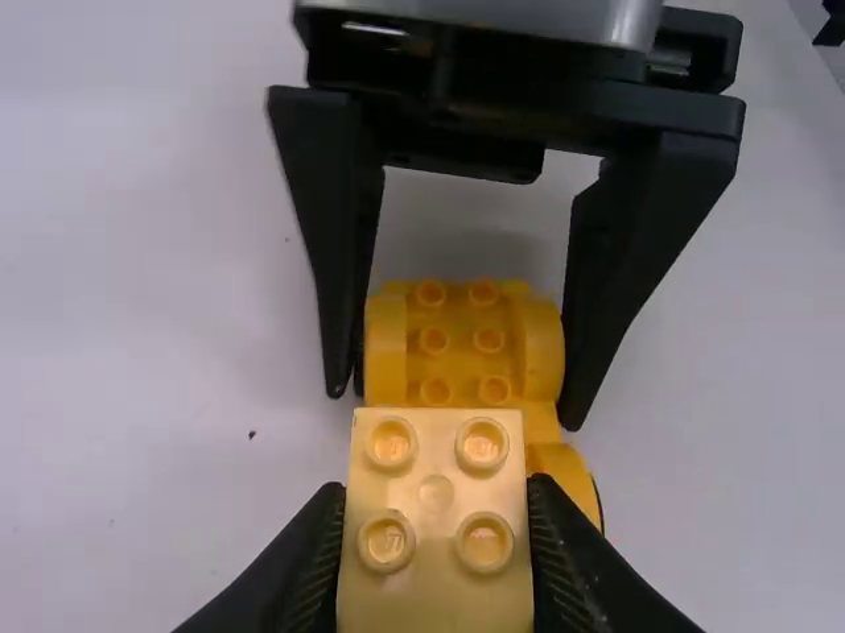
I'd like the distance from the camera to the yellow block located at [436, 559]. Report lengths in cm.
The camera is 8.3 centimetres from the yellow block located at [436, 559].
